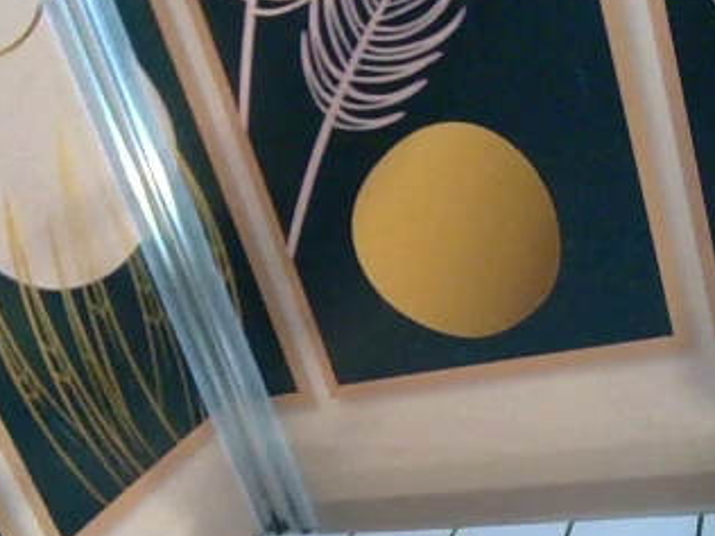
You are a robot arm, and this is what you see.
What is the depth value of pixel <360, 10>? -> 70.8 cm
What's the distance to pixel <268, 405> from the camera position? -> 86.7 cm
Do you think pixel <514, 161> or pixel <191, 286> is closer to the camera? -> pixel <514, 161>
